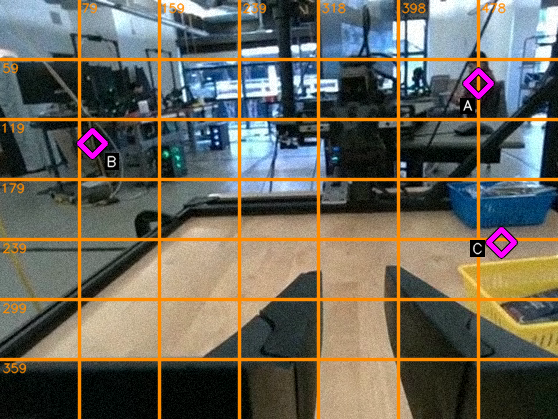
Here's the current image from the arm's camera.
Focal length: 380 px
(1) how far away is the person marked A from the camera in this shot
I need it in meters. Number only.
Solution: 3.26
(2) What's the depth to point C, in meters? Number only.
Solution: 0.55
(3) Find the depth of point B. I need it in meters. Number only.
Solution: 4.34
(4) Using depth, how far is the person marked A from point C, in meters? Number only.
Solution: 3.30
